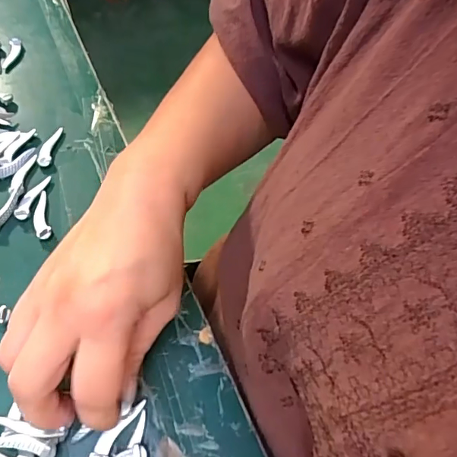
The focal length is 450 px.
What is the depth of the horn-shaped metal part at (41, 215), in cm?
31.8
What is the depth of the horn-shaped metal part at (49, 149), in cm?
35.5
